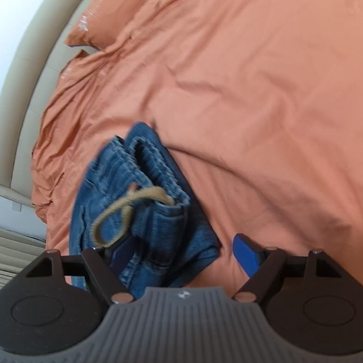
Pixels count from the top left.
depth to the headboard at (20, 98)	34 in.
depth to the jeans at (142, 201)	6 in.
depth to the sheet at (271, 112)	5 in.
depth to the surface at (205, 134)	7 in.
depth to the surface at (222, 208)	6 in.
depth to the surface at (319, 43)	4 in.
